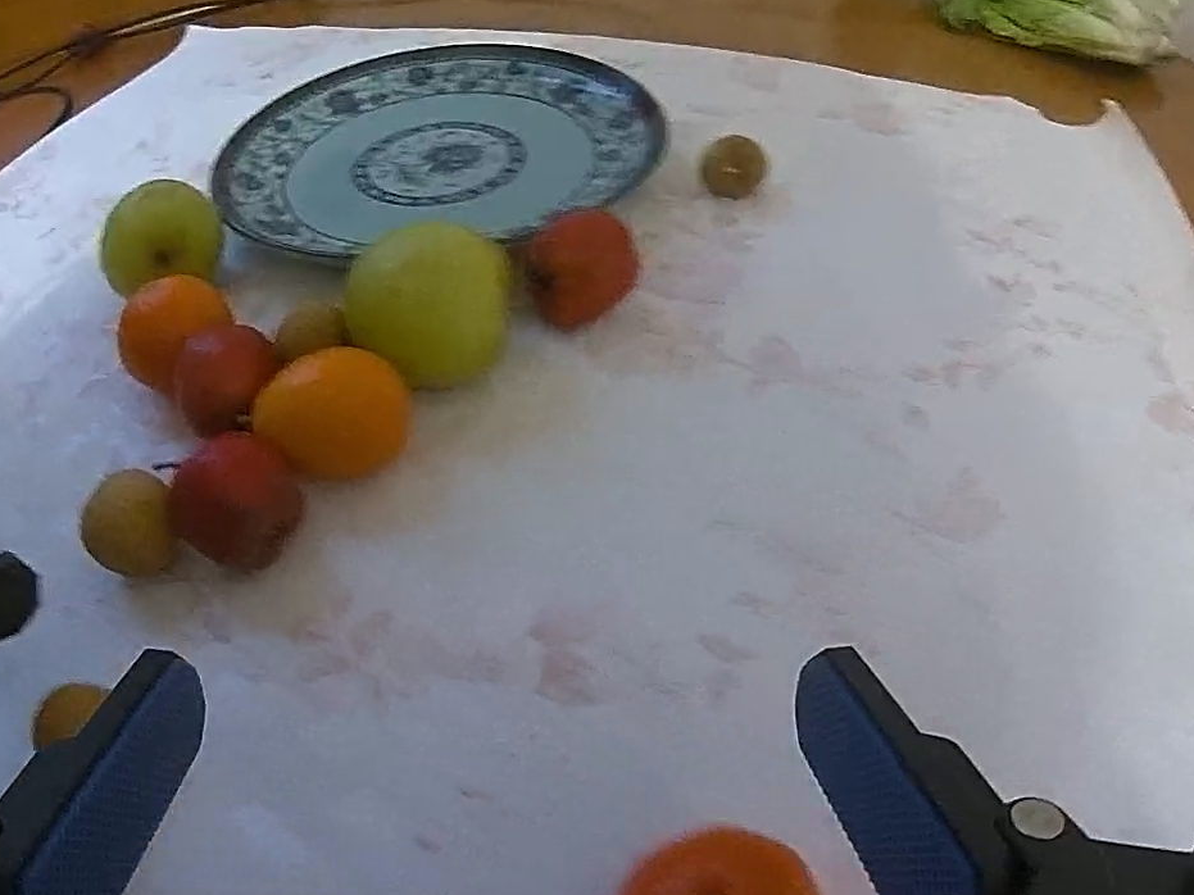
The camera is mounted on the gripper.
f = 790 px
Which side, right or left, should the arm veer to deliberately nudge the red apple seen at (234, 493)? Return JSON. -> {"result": "left"}
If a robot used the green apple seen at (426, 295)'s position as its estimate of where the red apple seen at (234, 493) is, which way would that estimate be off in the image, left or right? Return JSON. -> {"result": "right"}
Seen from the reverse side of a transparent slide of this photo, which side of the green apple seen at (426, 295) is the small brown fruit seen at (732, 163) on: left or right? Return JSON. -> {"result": "left"}
